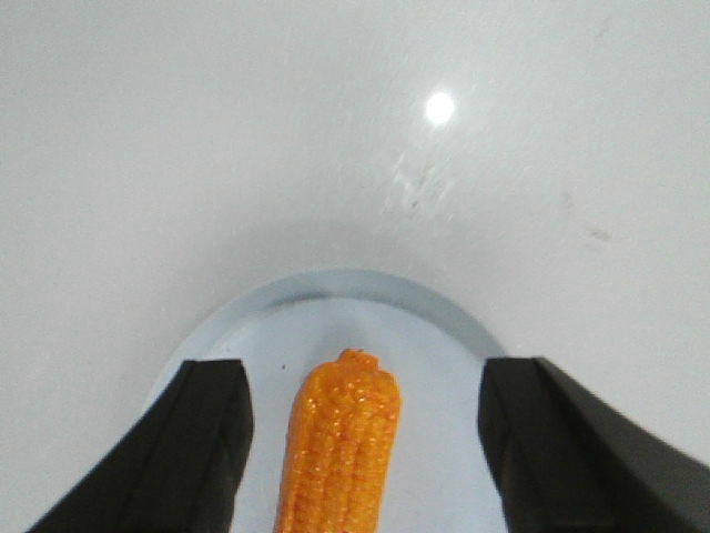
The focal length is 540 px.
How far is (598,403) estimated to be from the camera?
89 millimetres

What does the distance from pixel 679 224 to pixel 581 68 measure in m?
0.090

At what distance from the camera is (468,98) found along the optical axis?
27.5 centimetres

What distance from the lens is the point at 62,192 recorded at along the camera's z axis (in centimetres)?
26.8

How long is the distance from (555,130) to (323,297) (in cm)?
14.1

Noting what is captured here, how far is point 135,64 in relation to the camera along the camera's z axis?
27.8 cm

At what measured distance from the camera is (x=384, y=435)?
0.204m

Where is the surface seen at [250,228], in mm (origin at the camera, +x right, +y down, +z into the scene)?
(-49, -12, 265)

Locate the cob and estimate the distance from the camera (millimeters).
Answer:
[338,445], 202 millimeters

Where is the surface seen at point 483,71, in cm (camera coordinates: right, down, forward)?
(6.6, -9.2, 27.7)

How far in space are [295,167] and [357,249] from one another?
0.169ft

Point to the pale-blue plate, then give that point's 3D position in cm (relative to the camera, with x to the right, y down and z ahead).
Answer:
(444, 334), at (4.3, 3.8, 25.3)

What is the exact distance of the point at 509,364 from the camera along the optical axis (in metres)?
0.107

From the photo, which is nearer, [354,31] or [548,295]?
[548,295]

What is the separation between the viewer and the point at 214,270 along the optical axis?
0.261 m

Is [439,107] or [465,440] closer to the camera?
[465,440]

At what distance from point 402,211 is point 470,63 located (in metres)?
0.084

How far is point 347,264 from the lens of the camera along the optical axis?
0.261m
